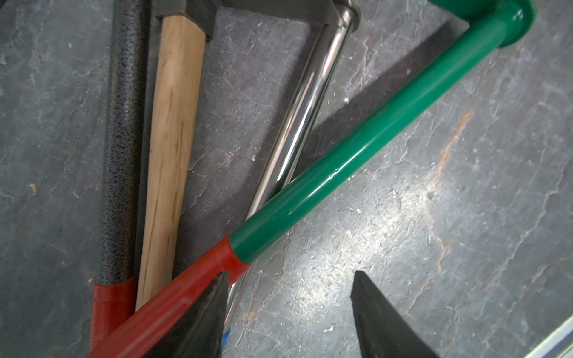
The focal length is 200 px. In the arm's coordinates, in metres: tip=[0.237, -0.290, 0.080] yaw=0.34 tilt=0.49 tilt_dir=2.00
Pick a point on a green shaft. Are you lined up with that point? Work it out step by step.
Green shaft: at (277, 217)
Where the gripper would land: (292, 241)
Offset right in the image: about -0.007 m
Offset up in the image: about 0.027 m
Image right, in the arm's axes = (cos(yaw), sin(yaw)) = (cos(0.34), sin(0.34)) = (0.943, 0.333)
Image up, in the arm's axes = (-sin(yaw), cos(yaw)) = (-0.333, 0.943)
Move = offset right * image right + offset up * image up = -0.007 * (0.943, 0.333) + 0.027 * (-0.333, 0.943) = (-0.016, 0.023) m
Goal = tip + move = (0.237, -0.290) + (-0.016, 0.023) = (0.221, -0.267) m
Length of the move = sqrt((-0.016)^2 + 0.023^2) = 0.028 m
Lined up (within 0.02 m)? 0.028 >= 0.02, so no
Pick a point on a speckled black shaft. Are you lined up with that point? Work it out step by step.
Speckled black shaft: at (122, 208)
Where the gripper would land: (292, 241)
Offset right in the image: about -0.124 m
Offset up in the image: about 0.029 m
Image right, in the arm's axes = (cos(yaw), sin(yaw)) = (cos(0.34), sin(0.34)) = (0.943, 0.333)
Image up, in the arm's axes = (-sin(yaw), cos(yaw)) = (-0.333, 0.943)
Move = offset right * image right + offset up * image up = -0.124 * (0.943, 0.333) + 0.029 * (-0.333, 0.943) = (-0.127, -0.014) m
Goal = tip + move = (0.237, -0.290) + (-0.127, -0.014) = (0.110, -0.304) m
Length of the move = sqrt((-0.127)^2 + (-0.014)^2) = 0.128 m
Lined up (within 0.02 m)? 0.128 >= 0.02, so no
